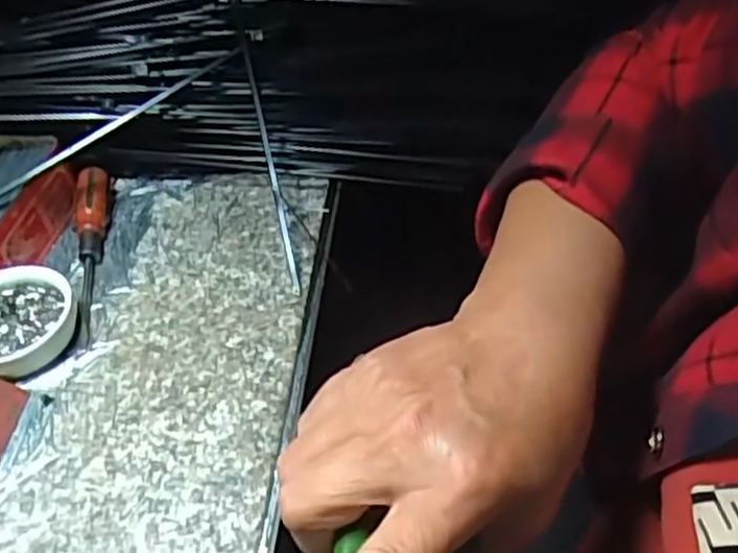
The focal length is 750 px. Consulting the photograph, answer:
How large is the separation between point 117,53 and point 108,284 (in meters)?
0.16

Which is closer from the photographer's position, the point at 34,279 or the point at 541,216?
the point at 541,216

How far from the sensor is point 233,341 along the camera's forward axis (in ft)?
1.43

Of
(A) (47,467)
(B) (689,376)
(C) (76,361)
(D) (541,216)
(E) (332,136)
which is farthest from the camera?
(E) (332,136)

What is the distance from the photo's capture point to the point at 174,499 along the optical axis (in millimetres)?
365

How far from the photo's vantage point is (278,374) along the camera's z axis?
415 mm

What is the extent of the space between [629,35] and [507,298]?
170mm

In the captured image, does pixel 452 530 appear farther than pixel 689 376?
No

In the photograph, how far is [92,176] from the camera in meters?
0.53

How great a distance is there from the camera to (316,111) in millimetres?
529

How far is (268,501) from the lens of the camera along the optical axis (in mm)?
360

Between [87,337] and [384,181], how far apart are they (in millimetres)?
220

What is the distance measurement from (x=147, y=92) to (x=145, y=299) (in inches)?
5.81

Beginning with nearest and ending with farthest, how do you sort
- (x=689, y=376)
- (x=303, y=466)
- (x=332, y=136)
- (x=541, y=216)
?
1. (x=303, y=466)
2. (x=689, y=376)
3. (x=541, y=216)
4. (x=332, y=136)

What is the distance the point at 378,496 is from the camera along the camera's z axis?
0.784ft

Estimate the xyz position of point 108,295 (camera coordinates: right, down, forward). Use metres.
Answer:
(-0.164, 0.012, 0.472)

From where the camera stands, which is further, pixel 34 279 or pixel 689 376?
pixel 34 279

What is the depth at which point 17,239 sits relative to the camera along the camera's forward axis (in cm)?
47.5

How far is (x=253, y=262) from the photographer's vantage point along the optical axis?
0.48 m

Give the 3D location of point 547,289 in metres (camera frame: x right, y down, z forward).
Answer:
(0.069, 0.005, 0.287)

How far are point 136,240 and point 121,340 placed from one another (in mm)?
93

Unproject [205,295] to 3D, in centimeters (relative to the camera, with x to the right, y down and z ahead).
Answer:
(-10.2, 1.2, 46.5)

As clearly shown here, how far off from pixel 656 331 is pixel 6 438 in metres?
0.33
